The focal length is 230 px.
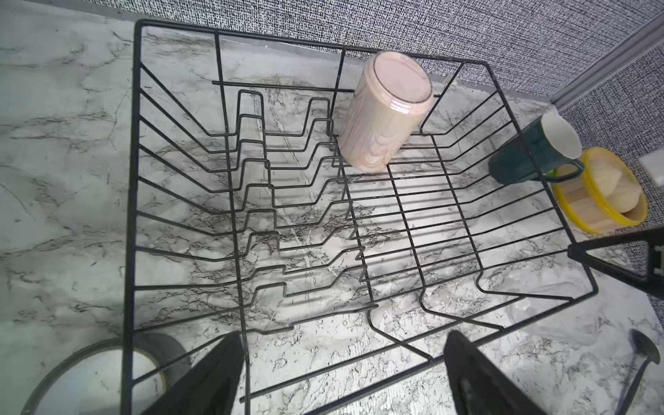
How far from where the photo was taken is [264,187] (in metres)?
0.31

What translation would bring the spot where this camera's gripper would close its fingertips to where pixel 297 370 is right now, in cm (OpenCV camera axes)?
(-4.6, 11.3, 15.8)

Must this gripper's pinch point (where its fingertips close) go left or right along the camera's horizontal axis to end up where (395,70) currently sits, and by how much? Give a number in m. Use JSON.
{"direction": "right", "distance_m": 0.057}

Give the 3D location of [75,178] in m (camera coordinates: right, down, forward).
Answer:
(-0.288, -0.034, 0.252)

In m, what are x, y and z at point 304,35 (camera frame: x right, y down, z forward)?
(-0.064, -0.300, 0.421)

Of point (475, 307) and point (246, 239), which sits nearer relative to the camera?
point (246, 239)

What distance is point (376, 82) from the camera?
22.2 cm

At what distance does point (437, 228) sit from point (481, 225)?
9.3cm

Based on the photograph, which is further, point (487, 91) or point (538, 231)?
point (487, 91)

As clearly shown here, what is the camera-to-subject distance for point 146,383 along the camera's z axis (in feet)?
0.71

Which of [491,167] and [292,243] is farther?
[491,167]

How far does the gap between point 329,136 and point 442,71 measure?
1.083 feet

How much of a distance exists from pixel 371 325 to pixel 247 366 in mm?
146

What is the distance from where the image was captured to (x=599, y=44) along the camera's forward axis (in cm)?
51.6

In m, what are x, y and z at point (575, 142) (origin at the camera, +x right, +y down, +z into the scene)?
(0.372, -0.103, 0.365)

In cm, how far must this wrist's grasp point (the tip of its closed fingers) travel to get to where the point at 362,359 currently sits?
21.2

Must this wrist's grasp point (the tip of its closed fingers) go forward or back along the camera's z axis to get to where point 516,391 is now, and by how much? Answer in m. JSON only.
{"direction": "back", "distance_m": 0.037}

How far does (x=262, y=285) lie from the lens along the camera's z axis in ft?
0.89

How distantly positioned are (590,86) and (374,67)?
2.352 feet

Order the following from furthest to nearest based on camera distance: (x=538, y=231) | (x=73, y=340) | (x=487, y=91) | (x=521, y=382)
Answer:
(x=487, y=91)
(x=538, y=231)
(x=521, y=382)
(x=73, y=340)

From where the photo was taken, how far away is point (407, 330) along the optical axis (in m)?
0.30

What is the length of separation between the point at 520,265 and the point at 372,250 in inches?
10.83

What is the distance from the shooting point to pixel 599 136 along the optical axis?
1.891 feet

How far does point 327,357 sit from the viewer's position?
0.27 m

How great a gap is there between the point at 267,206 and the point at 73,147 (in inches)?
8.68

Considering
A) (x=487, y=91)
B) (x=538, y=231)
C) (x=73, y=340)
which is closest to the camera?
(x=73, y=340)

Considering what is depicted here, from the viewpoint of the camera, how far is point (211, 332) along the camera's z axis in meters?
0.24
